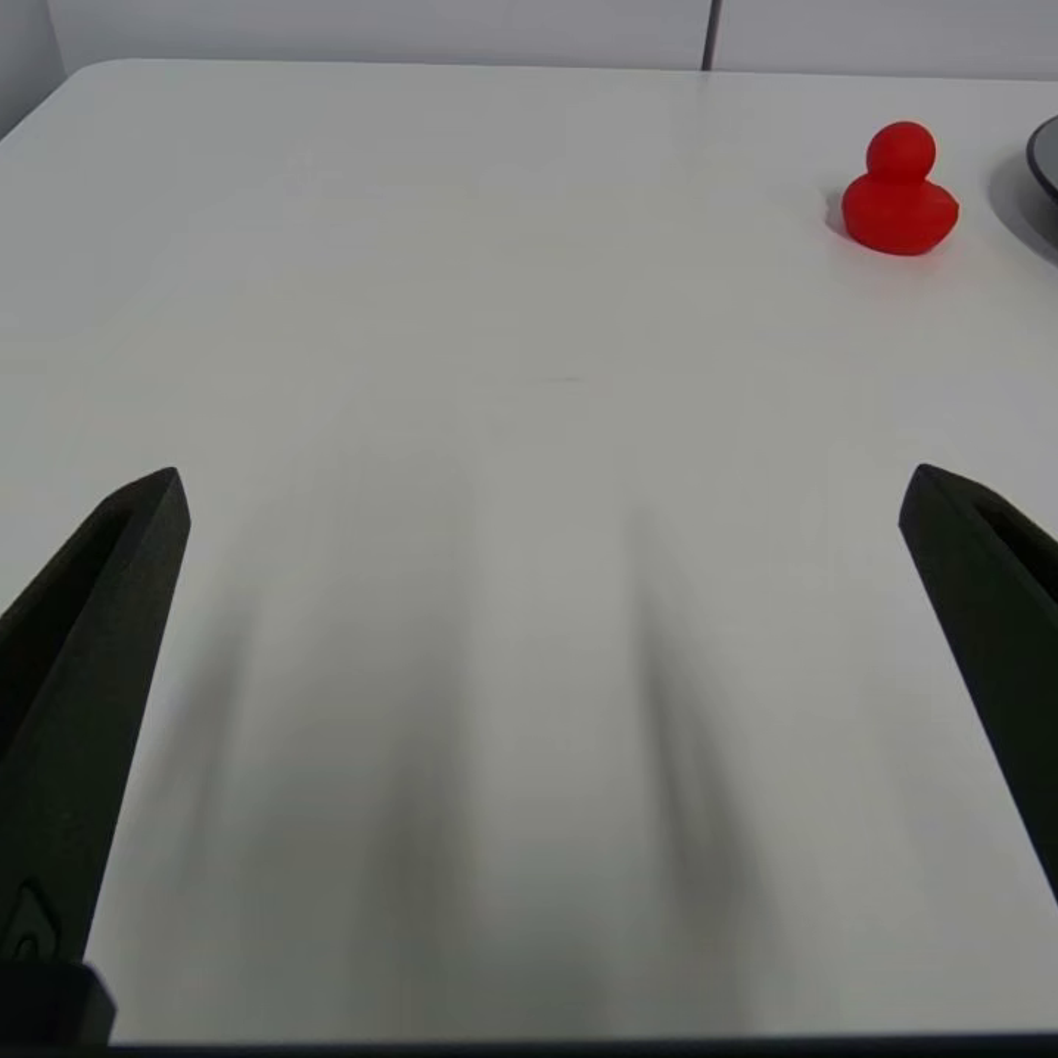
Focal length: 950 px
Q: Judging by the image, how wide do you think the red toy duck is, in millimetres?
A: about 41 mm
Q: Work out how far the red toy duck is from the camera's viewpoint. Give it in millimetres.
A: about 381 mm
